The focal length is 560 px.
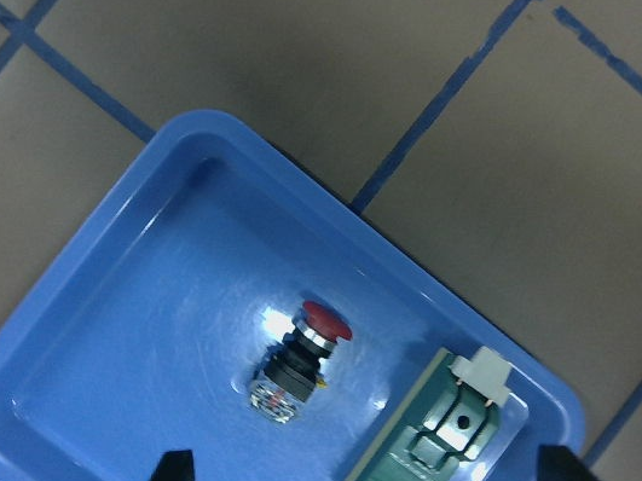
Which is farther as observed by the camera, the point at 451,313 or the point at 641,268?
the point at 641,268

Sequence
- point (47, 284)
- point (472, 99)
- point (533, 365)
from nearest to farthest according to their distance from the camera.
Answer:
point (47, 284) → point (533, 365) → point (472, 99)

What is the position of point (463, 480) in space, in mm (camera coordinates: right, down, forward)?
(95, 160, 369)

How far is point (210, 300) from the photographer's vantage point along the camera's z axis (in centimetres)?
36.1

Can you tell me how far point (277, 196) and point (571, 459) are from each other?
257 mm

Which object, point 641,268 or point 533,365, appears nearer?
point 533,365

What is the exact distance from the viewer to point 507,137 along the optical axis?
1.244 ft

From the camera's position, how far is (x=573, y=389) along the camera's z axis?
378mm

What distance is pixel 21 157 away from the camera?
1.166 ft

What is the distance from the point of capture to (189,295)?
360 millimetres

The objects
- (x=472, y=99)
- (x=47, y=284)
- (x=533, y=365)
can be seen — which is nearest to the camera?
(x=47, y=284)

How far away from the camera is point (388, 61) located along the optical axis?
37.5cm

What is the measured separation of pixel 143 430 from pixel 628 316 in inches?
13.12

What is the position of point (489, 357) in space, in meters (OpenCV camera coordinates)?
(0.102, 0.071, 0.337)

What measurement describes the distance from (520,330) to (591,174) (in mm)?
117

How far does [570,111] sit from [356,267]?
18.1cm

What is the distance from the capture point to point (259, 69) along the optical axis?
14.52 inches

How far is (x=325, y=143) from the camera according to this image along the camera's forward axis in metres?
0.371

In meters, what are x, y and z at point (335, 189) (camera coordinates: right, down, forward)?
(0.010, -0.034, 0.371)

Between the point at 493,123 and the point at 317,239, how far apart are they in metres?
0.143

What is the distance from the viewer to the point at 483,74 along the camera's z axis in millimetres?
379

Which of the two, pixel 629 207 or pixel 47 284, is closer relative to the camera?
pixel 47 284

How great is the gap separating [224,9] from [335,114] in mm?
99
